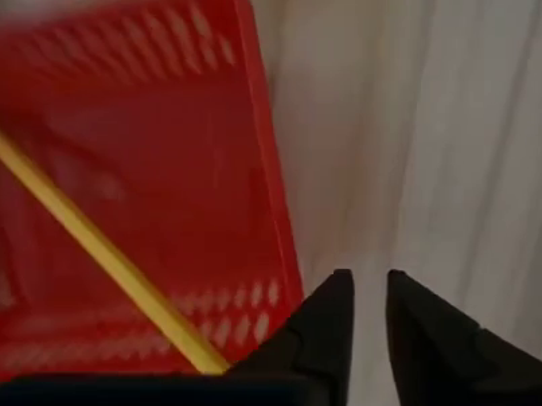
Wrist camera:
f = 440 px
Which side of the image centre has room free of the yellow pencil at column 92, row 242, right or left?
Answer:
right
If the camera were rotated 180 degrees about its viewing axis, would the yellow pencil at column 92, row 242 appear to the right of the gripper?
Answer:
yes
Which direction of camera yaw, left or right, would take the red bin at column 92, row 175 farther from the middle of the image?
Answer:
right
